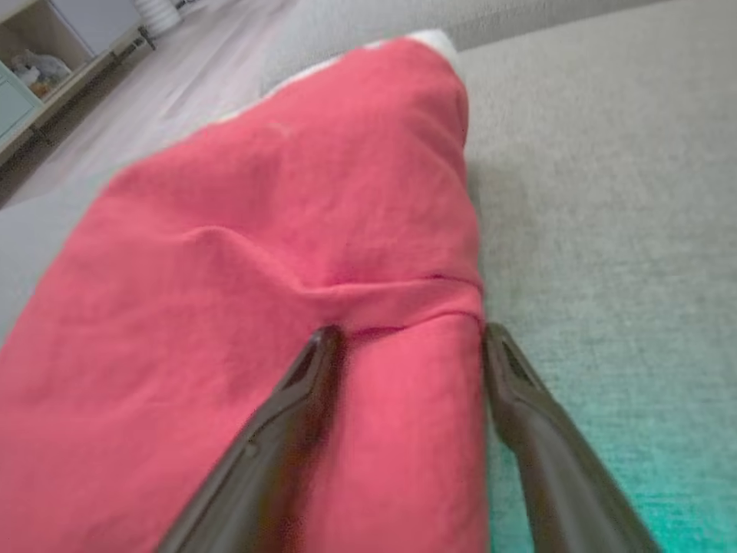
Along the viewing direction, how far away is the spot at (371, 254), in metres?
Depth: 0.095 metres.

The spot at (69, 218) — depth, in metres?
I'd estimate 0.275 metres.

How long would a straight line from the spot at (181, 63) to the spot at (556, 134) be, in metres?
My estimate is 2.446 metres.

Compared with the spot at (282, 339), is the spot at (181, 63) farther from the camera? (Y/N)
Y

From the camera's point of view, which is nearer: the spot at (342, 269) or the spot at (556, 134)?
The closer one is the spot at (342, 269).

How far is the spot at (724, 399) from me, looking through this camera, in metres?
The depth is 0.072 metres.

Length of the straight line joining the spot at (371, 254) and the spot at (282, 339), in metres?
Estimated: 0.033 metres.

